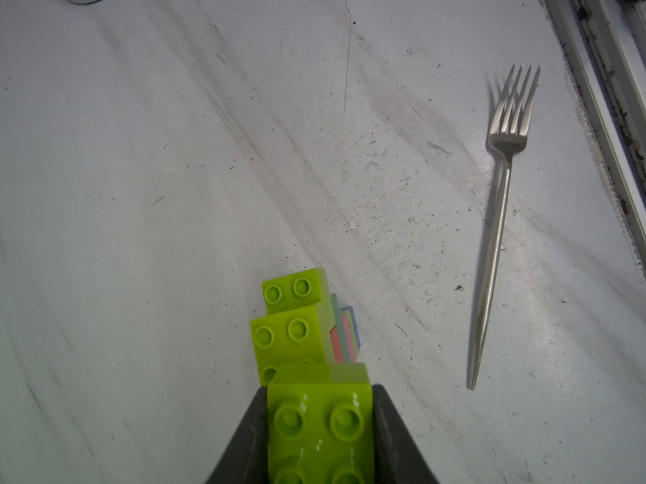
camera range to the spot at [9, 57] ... 30.9 centimeters
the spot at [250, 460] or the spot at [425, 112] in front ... the spot at [250, 460]
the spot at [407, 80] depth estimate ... 22.7 centimeters
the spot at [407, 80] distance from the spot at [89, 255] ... 33.9 centimeters
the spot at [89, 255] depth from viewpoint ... 27.1 centimeters
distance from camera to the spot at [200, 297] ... 24.7 centimeters
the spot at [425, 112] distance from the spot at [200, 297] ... 24.5 centimeters
